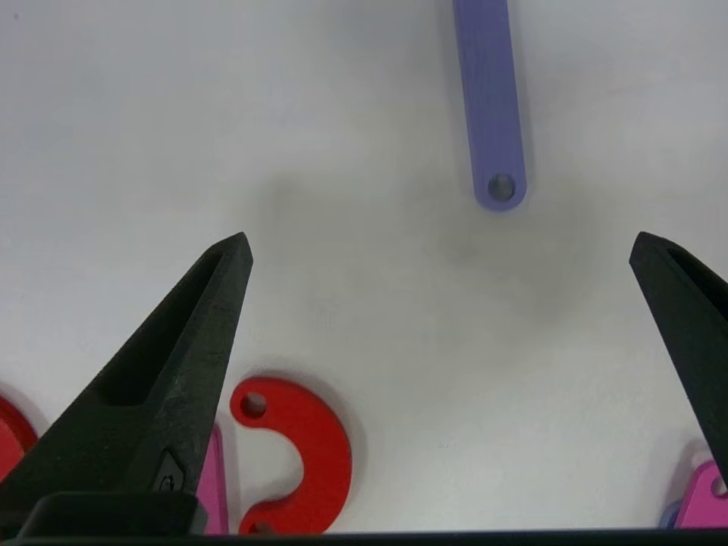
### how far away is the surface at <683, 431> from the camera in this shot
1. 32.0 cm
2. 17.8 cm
2

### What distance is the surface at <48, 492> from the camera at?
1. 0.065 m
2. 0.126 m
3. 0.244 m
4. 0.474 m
1

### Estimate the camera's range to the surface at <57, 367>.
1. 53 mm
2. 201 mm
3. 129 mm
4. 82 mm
2

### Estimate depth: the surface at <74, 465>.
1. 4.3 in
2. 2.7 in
2

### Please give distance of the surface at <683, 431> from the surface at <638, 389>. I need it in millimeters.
25 mm

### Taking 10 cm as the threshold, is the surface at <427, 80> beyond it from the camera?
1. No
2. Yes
2

